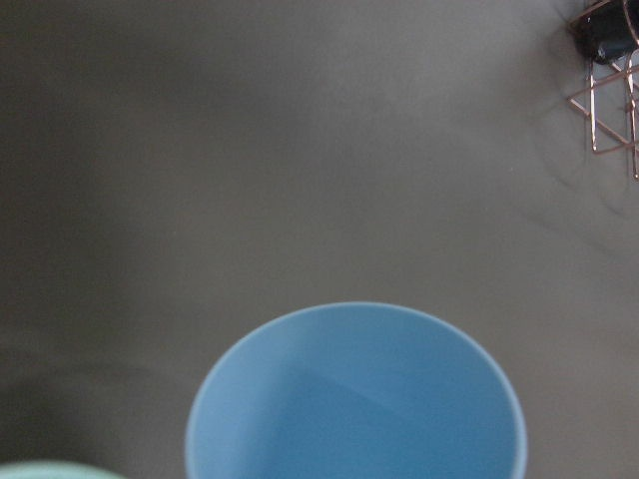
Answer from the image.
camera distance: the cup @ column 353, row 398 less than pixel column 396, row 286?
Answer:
Yes.
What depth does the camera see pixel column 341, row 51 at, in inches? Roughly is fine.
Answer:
12 in from the camera.
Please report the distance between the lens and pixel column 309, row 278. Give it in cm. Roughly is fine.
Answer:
Maybe 27 cm.
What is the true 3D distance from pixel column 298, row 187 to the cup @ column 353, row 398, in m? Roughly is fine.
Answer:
Looks like 0.15 m.
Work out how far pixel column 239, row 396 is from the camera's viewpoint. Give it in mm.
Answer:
About 146 mm.
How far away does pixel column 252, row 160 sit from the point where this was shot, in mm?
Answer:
That's 261 mm.
